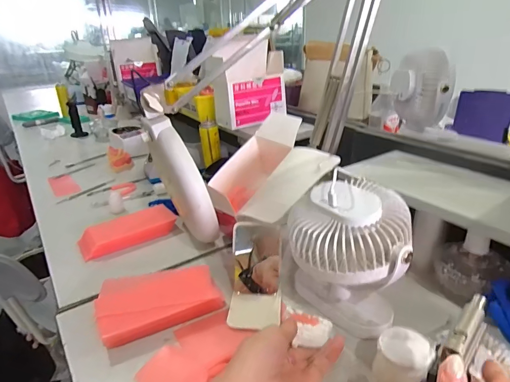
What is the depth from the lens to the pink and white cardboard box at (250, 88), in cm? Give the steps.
Edge pixels: (243, 34), (243, 128)
Real size parallel to the image plane ~ 22.2 cm
Size in pixels = 128 - 34 = 94 px
Focal length ~ 360 px
Distance = focal length * real size / size in pixels = 360 * 22.2 / 94 = 85.0 cm
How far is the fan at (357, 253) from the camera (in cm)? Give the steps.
Edge pixels: (349, 172), (349, 332)
Real size parallel to the image plane ~ 19.7 cm
Size in pixels = 332 - 172 = 160 px
Distance = focal length * real size / size in pixels = 360 * 19.7 / 160 = 44.3 cm
